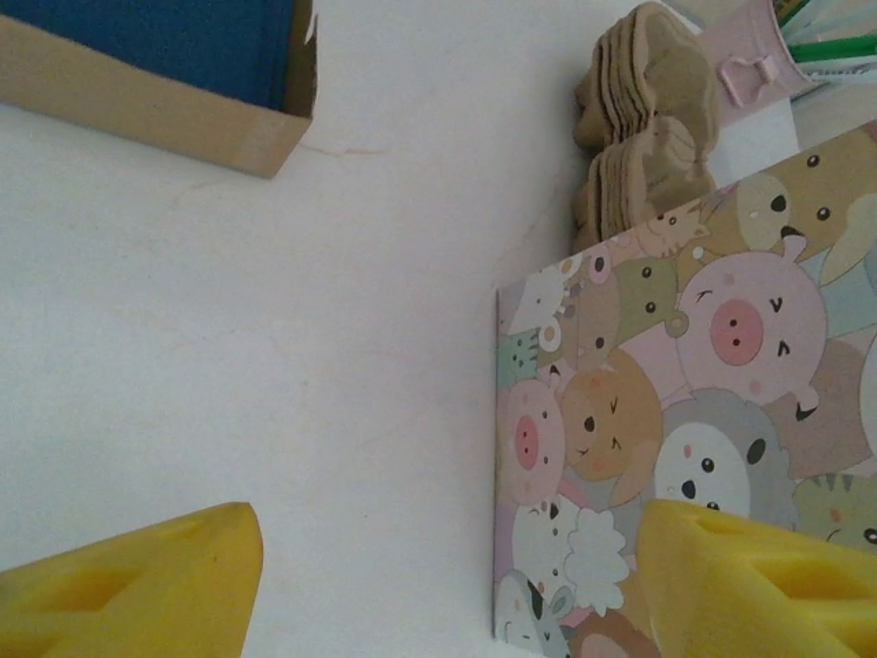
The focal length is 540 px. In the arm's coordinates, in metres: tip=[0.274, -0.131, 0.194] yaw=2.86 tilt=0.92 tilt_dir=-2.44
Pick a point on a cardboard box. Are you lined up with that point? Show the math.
Cardboard box: at (52, 76)
Going straight down, the gripper lands at: (210, 503)
Gap right in the picture ≈ -0.081 m
Gap up in the picture ≈ 0.155 m
Picture right, in the arm's axes = (cos(yaw), sin(yaw)) = (cos(2.86), sin(2.86)) = (-0.961, 0.278)
Picture up, in the arm's axes = (-sin(yaw), cos(yaw)) = (-0.278, -0.961)
Move = gap right × picture right + gap up × picture up = -0.081 × (-0.961, 0.278) + 0.155 × (-0.278, -0.961) = (0.035, -0.171) m
Target = tip + move = (0.274, -0.131) + (0.035, -0.171) = (0.309, -0.302) m
Length of the move = √(0.035² + (-0.171)²) = 0.175 m
Lined up (within 0.02 m)? 0.175 ≥ 0.02, so no
